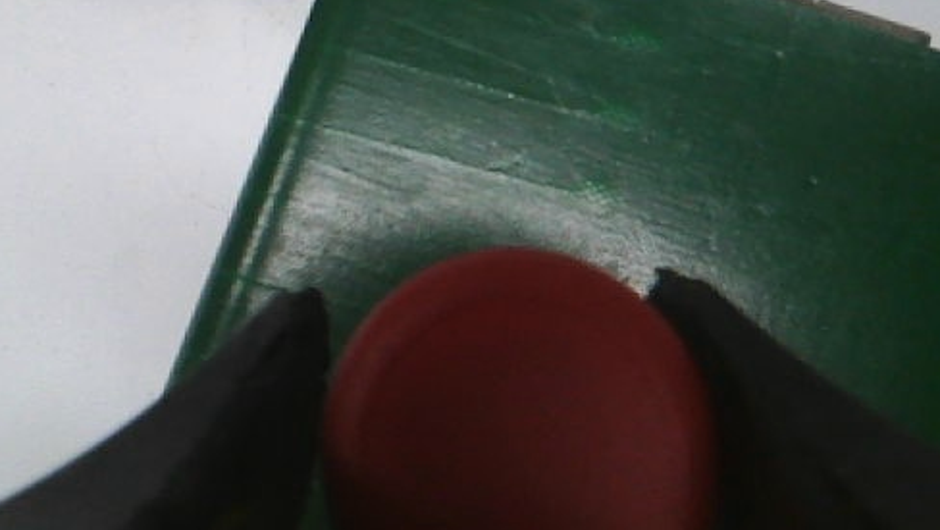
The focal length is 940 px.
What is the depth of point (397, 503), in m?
0.090
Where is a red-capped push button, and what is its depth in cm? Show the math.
Location: (519, 424)
Edges: (324, 434), (713, 447)
Span in the image = √((713 − 324)² + (447 − 434)²) = 389 px
Physical span ≈ 3.9 cm
Distance = focal length × physical span / span in the image = 940 × 3.9 / 389 = 9.4 cm
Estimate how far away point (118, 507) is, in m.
0.071
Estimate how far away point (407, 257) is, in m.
0.166
